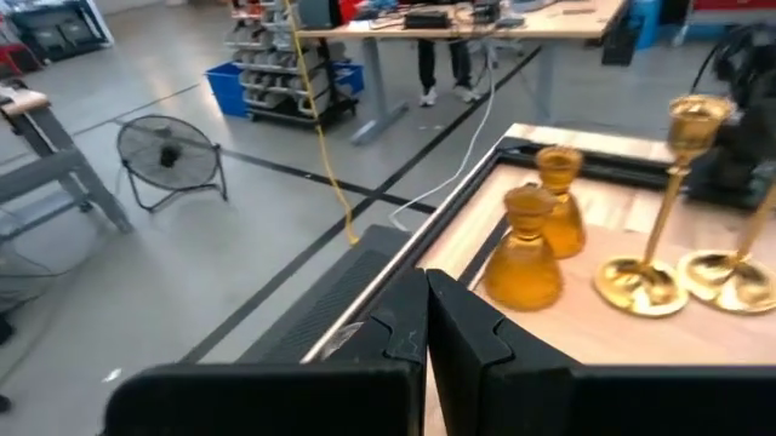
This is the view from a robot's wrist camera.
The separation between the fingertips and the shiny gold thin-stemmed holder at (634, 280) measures 11.4 in.
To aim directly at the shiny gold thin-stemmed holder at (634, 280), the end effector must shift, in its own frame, down.
